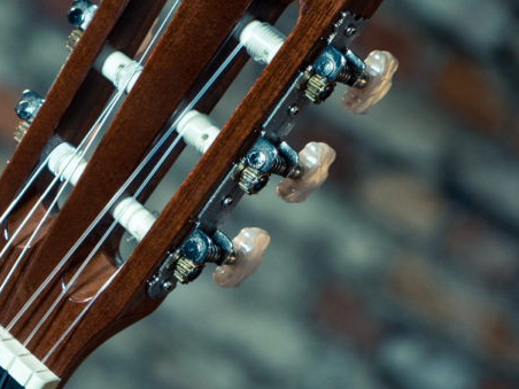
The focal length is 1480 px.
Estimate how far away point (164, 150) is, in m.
0.498
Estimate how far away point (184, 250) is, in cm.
48.0
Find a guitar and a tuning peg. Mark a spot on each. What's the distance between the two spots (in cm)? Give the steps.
Guitar: at (153, 118), depth: about 48.9 cm
Tuning peg: at (371, 83), depth: about 46.2 cm
Difference in the image plane: about 6.9 cm
Depth difference = 48.9 - 46.2 = 2.7 cm
Distance = sqrt(difference in the image plane^2 + depth difference^2) = sqrt(6.9^2 + 2.7^2) = 7.4 cm
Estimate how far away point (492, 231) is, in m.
0.692
